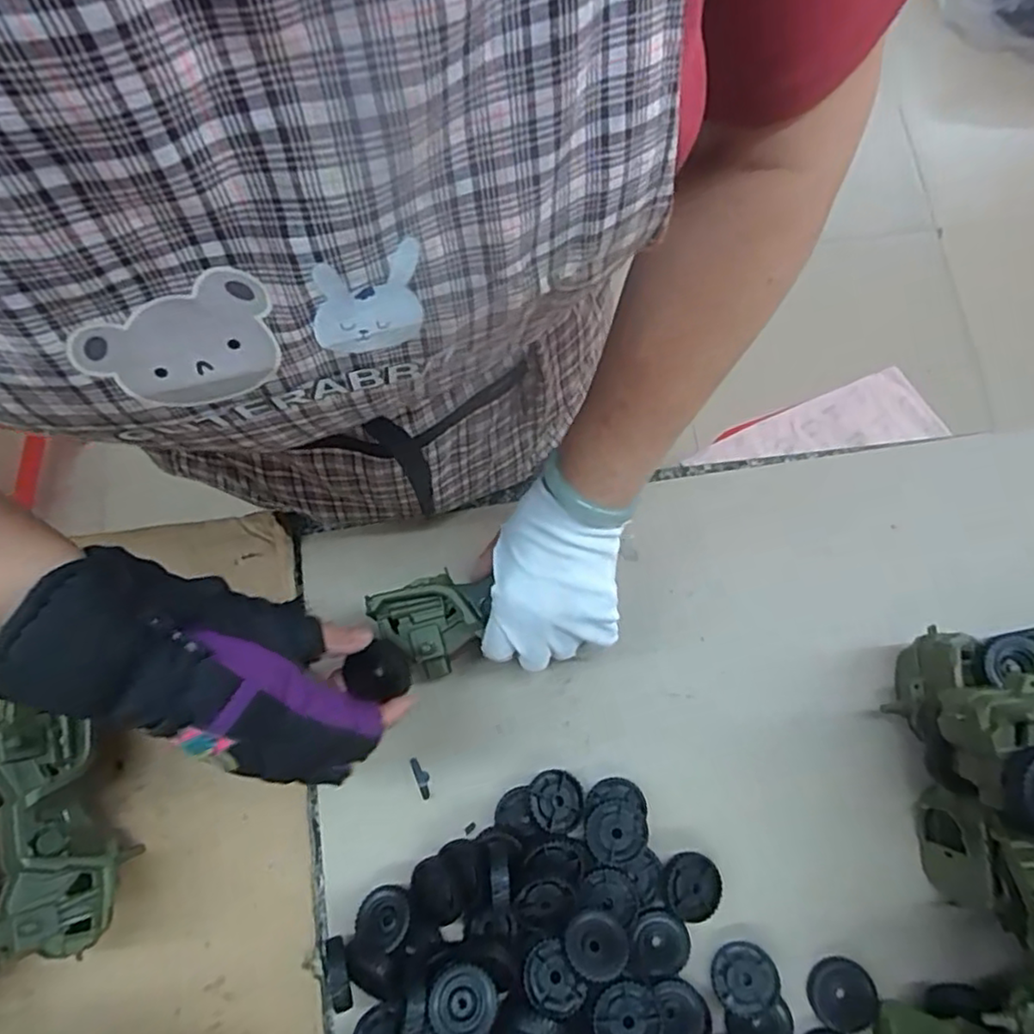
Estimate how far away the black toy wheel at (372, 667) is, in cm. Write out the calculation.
Edges: (340, 671), (412, 671)
True span ≈ 4.7 cm
Apparent span = 412 − 340 = 72 px
Focal length ≈ 650 px
Depth = focal length × true span ÷ apparent span = 650 × 4.7 ÷ 72 = 42.4 cm
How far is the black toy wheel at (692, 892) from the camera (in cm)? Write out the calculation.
Edges: (692, 851), (692, 923)
True span ≈ 5.1 cm
Apparent span = 923 − 851 = 72 px
Depth = focal length × true span ÷ apparent span = 650 × 5.1 ÷ 72 = 46.0 cm
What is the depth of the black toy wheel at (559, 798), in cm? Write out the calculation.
Edges: (556, 769), (557, 835)
True span ≈ 4.8 cm
Apparent span = √((557 − 556)² + (835 − 769)²) = 66 px
Depth = focal length × true span ÷ apparent span = 650 × 4.8 ÷ 66 = 47.3 cm
